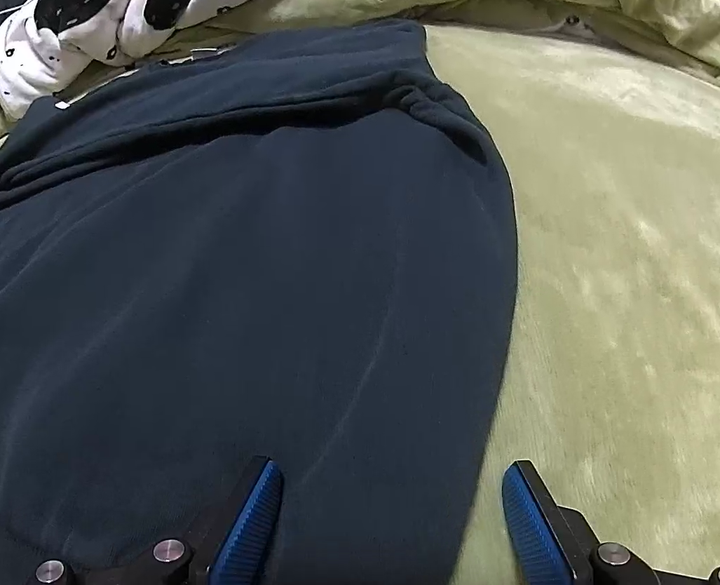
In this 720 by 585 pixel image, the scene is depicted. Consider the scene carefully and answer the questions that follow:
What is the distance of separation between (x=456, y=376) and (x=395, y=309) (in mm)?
31

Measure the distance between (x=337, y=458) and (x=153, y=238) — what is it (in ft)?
0.459

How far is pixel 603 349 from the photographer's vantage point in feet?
0.422

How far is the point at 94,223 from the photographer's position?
202 millimetres

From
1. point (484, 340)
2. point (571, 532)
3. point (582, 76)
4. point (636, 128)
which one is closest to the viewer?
point (571, 532)

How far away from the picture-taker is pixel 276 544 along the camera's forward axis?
9.2 cm

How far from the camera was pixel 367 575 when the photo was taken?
0.283 ft

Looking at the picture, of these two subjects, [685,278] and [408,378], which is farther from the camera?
[685,278]

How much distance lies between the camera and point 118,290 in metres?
0.165

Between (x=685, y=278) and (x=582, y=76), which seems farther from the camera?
(x=582, y=76)

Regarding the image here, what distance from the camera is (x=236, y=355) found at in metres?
0.137

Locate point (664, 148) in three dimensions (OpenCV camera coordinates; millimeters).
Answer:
(210, -112, 239)

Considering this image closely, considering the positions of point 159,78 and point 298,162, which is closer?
point 298,162

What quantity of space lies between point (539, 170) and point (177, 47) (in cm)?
62.0

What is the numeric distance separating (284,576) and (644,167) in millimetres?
274

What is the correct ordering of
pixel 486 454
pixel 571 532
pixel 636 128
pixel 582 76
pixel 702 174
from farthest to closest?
pixel 582 76 → pixel 636 128 → pixel 702 174 → pixel 486 454 → pixel 571 532

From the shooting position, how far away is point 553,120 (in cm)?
26.2

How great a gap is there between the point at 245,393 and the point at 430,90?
22.4 centimetres

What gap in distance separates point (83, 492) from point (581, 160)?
11.02 inches

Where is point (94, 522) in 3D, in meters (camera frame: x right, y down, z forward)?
(-0.082, 0.065, 0.099)

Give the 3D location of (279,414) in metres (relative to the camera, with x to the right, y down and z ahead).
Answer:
(-0.024, 0.035, 0.121)

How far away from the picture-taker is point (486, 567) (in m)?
0.087

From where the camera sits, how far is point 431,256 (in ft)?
0.514
